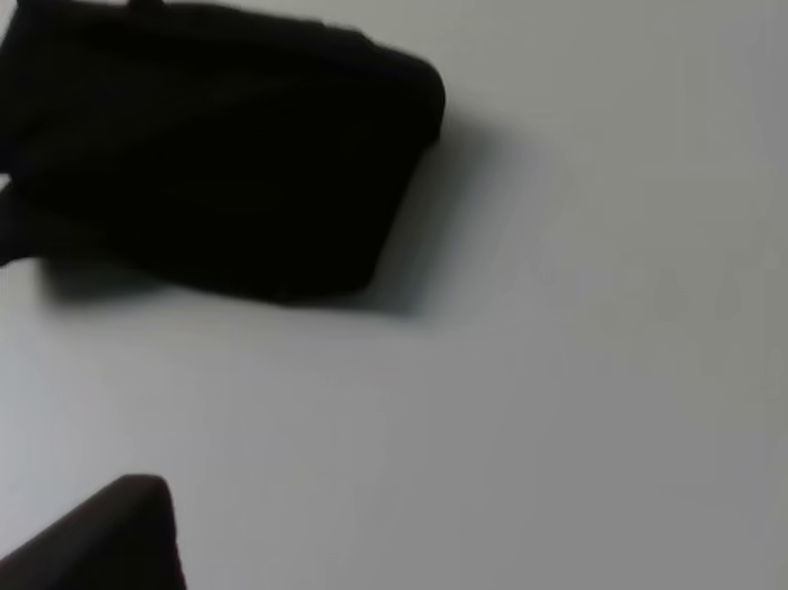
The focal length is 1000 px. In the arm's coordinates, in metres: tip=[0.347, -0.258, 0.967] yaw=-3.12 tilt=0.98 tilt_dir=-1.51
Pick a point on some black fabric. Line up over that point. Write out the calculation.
Black fabric: at (221, 149)
Spot straight below the gripper: below the picture
Error right in the picture ≈ -0.158 m
Error up in the picture ≈ 0.251 m
Picture right, in the arm's axes = (cos(yaw), sin(yaw)) = (cos(-3.12), sin(-3.12)) = (-1.000, -0.022)
Picture up, in the arm's axes = (-sin(yaw), cos(yaw)) = (0.022, -1.000)
Move = error right × picture right + error up × picture up = -0.158 × (-1.000, -0.022) + 0.251 × (0.022, -1.000) = (0.164, -0.248) m
Goal = tip + move = (0.347, -0.258) + (0.164, -0.248) = (0.511, -0.506) m
Length of the move = √(0.164² + (-0.248)²) = 0.297 m
Lined up already (within 0.02 m)? 0.297 ≥ 0.02, so no
